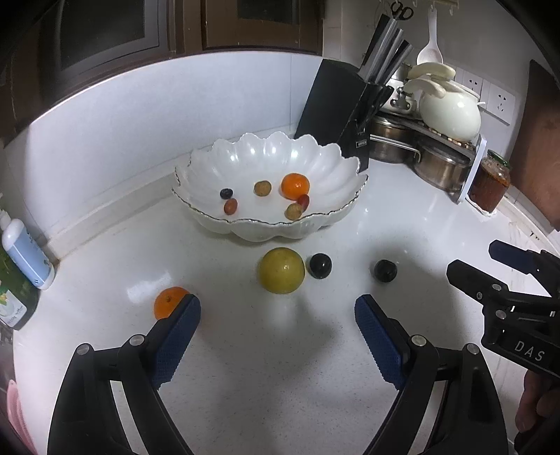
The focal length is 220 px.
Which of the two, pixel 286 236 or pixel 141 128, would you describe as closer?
pixel 286 236

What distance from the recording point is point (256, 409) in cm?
14.1

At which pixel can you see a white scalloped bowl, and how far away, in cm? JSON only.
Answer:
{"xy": [326, 165], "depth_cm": 36.9}

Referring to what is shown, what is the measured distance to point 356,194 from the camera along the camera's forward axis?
0.260m

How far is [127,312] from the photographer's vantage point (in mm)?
200

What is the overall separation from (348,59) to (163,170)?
549 millimetres

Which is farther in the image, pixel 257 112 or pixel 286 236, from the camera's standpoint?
pixel 257 112

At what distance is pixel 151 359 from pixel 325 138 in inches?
17.08

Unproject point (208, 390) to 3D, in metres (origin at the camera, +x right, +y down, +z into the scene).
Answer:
(-0.063, 0.138, 0.151)

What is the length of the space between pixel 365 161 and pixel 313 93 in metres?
0.179

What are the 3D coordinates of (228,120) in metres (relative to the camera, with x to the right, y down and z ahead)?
(-0.097, -0.232, 0.373)

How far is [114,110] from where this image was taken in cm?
21.8

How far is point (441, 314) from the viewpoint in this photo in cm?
19.4

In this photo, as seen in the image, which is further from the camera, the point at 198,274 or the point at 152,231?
the point at 152,231

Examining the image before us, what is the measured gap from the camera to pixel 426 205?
35.3 centimetres

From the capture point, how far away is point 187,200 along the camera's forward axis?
10.41 inches

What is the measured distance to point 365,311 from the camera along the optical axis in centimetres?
9.7

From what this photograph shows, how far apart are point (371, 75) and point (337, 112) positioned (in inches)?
4.01

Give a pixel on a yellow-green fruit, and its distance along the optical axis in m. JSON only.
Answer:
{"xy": [282, 270], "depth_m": 0.207}
